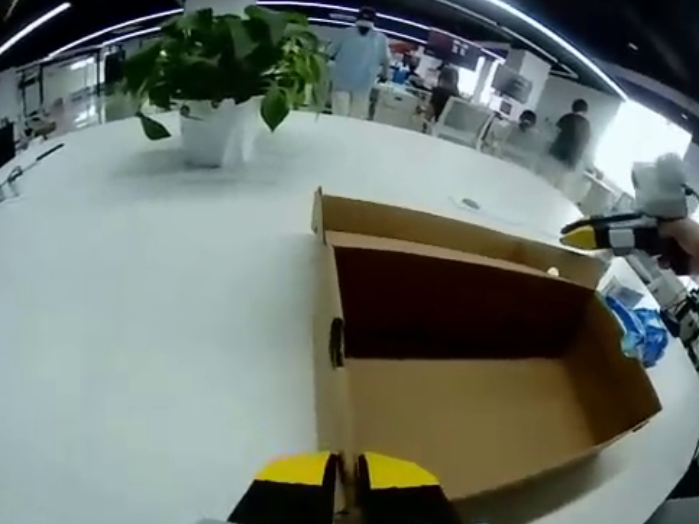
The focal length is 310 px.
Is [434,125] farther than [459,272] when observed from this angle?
Yes

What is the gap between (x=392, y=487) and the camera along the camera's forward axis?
2.81 inches

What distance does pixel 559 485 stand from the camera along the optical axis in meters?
0.16

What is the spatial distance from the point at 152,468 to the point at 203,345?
0.352ft

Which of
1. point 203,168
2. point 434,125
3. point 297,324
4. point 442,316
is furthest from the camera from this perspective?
point 434,125

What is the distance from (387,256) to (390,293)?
0.100ft

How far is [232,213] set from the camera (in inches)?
14.72

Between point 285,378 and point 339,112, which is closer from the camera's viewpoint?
point 285,378

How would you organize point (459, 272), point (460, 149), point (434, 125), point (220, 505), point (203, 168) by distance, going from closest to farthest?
1. point (220, 505)
2. point (459, 272)
3. point (203, 168)
4. point (460, 149)
5. point (434, 125)

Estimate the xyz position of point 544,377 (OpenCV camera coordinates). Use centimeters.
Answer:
(19.9, 10.7, 24.5)

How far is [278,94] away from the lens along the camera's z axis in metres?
0.38

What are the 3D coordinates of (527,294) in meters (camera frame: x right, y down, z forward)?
(0.154, 0.023, 0.231)

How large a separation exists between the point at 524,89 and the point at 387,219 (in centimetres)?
387.9

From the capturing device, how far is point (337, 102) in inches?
99.62

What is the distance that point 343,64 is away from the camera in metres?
2.28

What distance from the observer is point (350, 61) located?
7.358 ft

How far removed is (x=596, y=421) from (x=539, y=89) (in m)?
6.42

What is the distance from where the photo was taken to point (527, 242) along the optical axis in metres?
0.38

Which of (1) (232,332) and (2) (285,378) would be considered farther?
(1) (232,332)

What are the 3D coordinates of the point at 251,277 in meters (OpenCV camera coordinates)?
(-0.097, 0.013, 0.289)

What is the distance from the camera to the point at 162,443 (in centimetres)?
14.9

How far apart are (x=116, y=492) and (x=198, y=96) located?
1.538 ft

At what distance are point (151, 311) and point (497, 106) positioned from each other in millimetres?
3982
